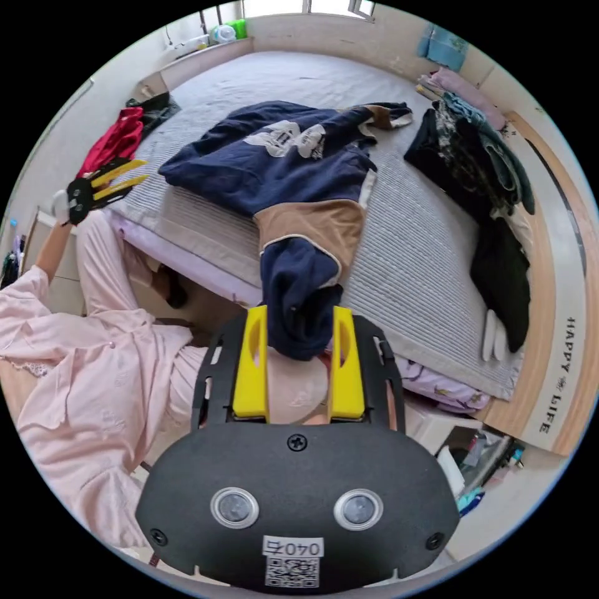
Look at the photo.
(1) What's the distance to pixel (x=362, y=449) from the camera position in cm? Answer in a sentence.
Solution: The depth is 4.1 cm.
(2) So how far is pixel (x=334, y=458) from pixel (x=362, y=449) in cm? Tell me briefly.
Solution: Around 0.9 cm, point to point.
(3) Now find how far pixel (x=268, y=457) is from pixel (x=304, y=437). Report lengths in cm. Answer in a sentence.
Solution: I'd say 1.3 cm.
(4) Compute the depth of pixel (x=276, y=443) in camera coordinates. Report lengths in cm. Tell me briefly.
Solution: Roughly 4.3 cm.
